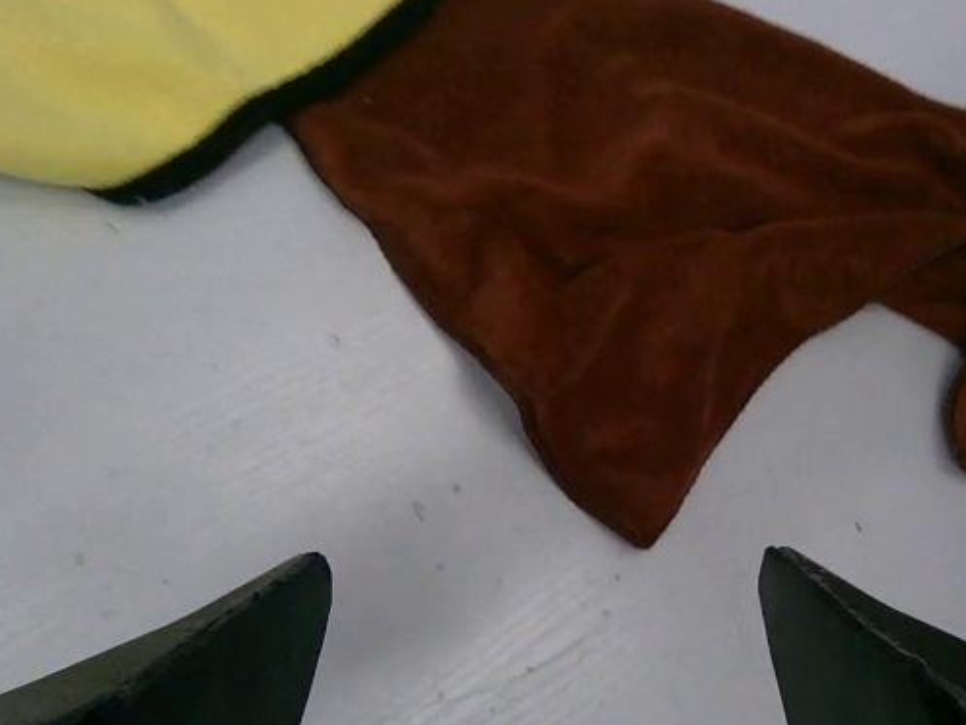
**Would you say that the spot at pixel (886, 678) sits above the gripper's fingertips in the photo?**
no

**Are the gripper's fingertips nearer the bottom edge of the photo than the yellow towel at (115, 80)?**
yes

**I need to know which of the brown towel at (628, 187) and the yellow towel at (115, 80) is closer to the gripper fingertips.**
the brown towel

